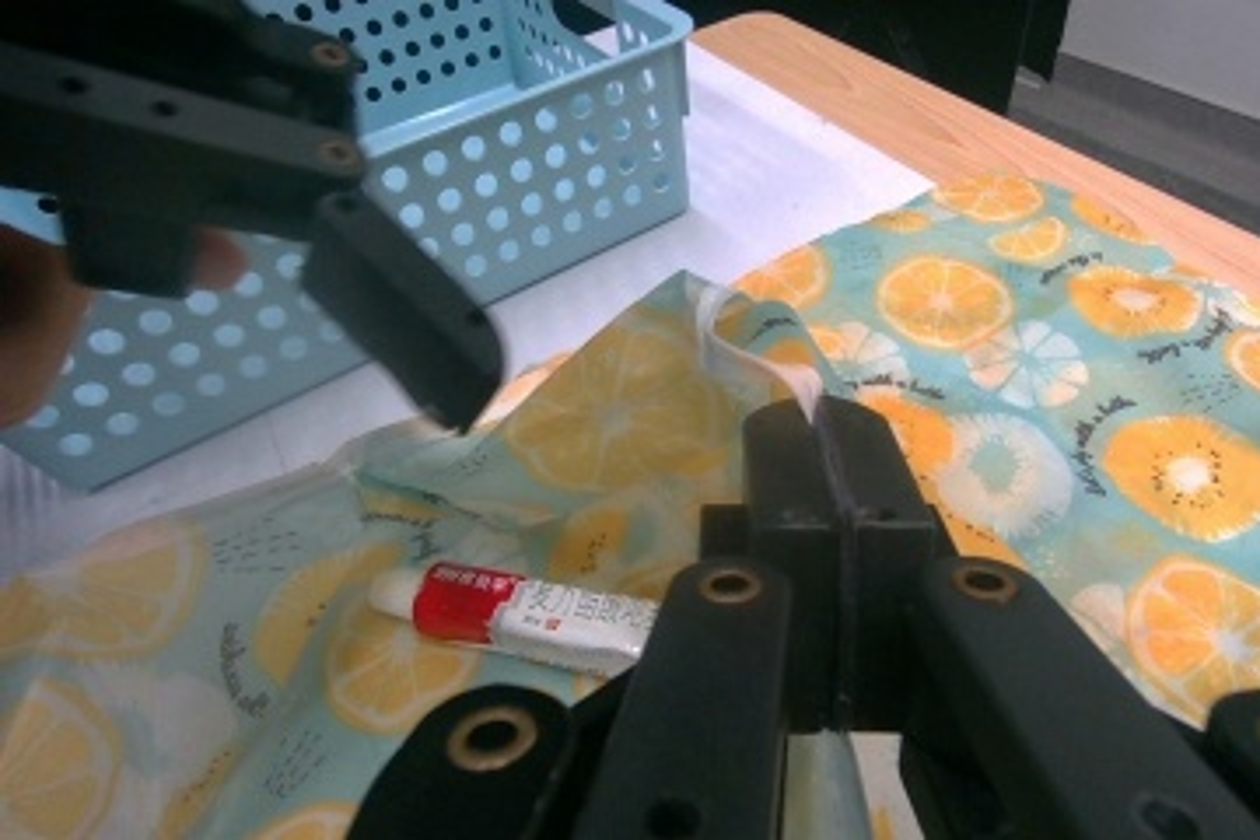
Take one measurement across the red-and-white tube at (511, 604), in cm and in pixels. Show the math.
Actual size: about 2.1 cm
Opposite edges: (502, 652), (517, 576)
Size in the image = sqrt((517 - 502)^2 + (652 - 576)^2) = 77 px
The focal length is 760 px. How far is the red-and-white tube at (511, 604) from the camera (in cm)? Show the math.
Distance = focal length * actual size / size in the image = 760 * 2.1 / 77 = 20.7 cm
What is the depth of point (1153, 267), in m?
0.300
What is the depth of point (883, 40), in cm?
136.1
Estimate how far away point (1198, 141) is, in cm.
147.4
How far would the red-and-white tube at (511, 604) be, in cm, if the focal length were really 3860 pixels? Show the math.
Distance = focal length * actual size / size in the image = 3860 * 2.1 / 77 = 105.3 cm
